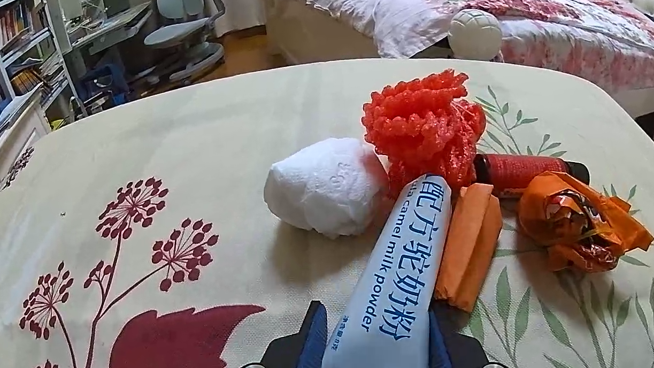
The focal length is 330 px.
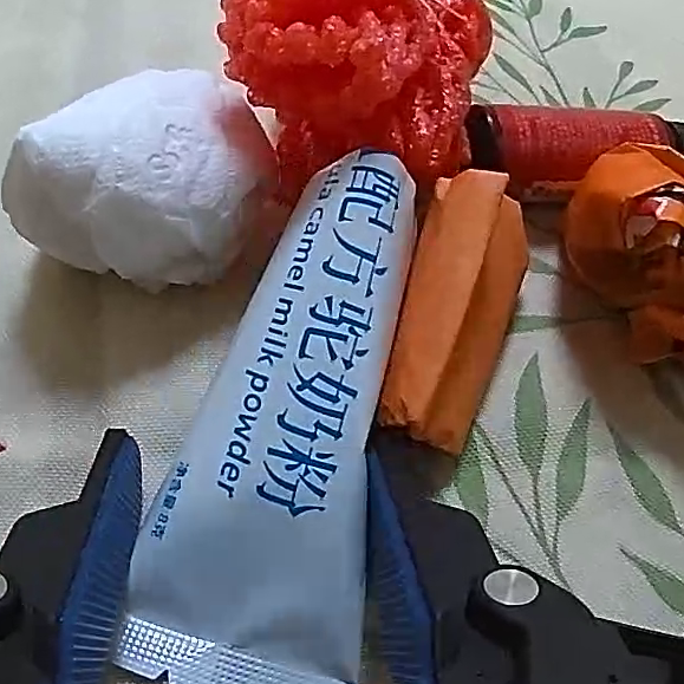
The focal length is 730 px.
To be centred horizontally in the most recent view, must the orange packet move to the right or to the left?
Left

